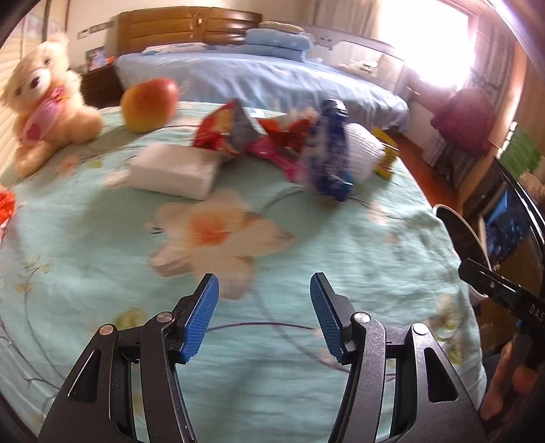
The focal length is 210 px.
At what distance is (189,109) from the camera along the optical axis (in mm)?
314

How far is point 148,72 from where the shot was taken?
1.633ft

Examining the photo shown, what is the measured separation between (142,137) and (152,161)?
12.1 cm

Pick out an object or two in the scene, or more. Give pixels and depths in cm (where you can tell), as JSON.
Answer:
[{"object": "red-yellow apple", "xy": [150, 102], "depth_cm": 21.8}, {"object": "mint-green flowered cloth", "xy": [307, 259], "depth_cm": 15.8}, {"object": "white tissue pack", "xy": [174, 170], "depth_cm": 16.4}, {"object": "blue foil bag", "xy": [327, 153], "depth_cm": 17.7}, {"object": "plush cream teddy bear", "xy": [44, 102]}]

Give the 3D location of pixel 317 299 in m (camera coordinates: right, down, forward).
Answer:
(0.029, 0.039, 0.102)

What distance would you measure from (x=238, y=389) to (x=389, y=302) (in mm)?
129

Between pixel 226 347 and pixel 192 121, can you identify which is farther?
pixel 192 121

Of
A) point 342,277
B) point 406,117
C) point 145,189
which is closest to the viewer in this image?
point 342,277

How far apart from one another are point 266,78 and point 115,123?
378 millimetres

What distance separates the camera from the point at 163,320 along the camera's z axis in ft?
0.238

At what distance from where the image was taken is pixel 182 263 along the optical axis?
0.140 m

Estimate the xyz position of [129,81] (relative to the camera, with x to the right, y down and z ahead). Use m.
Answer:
(-0.713, -0.761, 0.763)

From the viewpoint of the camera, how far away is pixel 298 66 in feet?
1.936

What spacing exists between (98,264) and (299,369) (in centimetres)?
16.0

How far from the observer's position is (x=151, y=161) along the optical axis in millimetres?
167

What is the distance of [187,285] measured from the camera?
0.426 feet

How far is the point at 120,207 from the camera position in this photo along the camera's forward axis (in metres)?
0.162

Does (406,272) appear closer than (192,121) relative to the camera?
Yes
